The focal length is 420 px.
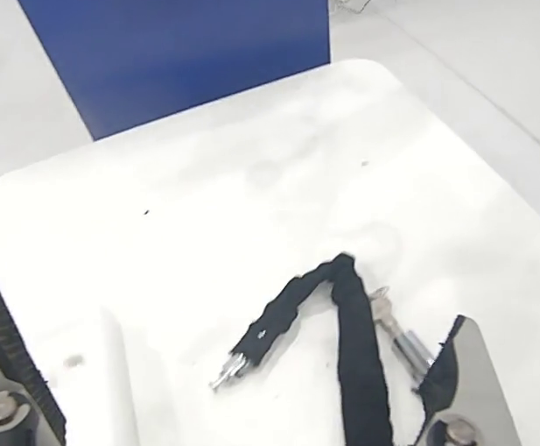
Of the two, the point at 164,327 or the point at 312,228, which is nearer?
the point at 164,327

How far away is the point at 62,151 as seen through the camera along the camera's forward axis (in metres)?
1.804

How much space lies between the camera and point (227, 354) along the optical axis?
33.8cm

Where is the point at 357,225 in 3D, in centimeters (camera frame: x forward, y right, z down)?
(42.0, 8.4, 0.3)

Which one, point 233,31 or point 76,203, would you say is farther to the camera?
point 233,31

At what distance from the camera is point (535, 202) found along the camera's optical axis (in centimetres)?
123.0

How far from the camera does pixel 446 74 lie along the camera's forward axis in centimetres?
175.1

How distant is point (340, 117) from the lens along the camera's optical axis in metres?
0.553

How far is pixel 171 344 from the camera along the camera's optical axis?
1.157ft

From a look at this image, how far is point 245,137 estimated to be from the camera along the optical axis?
560 millimetres

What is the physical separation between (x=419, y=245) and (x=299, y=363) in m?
0.157

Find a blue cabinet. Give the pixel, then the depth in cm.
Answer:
[181, 1], 59.4 cm

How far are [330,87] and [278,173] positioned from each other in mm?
182

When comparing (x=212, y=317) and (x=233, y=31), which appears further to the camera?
(x=233, y=31)

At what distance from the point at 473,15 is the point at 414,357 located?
2154 millimetres

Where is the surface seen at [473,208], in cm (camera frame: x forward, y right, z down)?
(41.1, 19.0, -1.2)

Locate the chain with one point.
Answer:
(357, 355)

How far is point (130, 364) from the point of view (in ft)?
1.125

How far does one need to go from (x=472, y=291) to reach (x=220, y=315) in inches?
8.29
